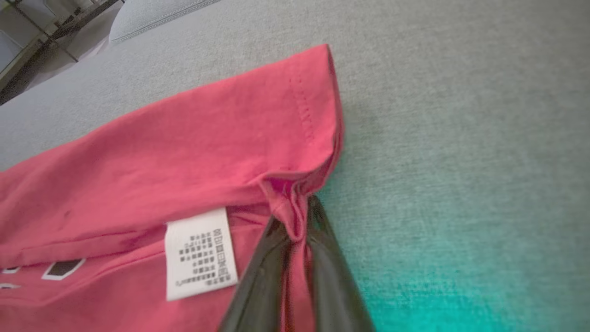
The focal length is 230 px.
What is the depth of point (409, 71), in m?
0.114
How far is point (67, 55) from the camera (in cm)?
170.9
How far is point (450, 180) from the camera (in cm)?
8.7
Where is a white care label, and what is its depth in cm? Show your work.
Pixel: (201, 253)
Endpoints: (189, 218), (203, 292)
Span in the image = sqrt((203 - 189)^2 + (292 - 218)^2) = 75 px
Actual span: about 3.1 cm
Depth = focal length * actual span / span in the image = 230 * 3.1 / 75 = 9.5 cm
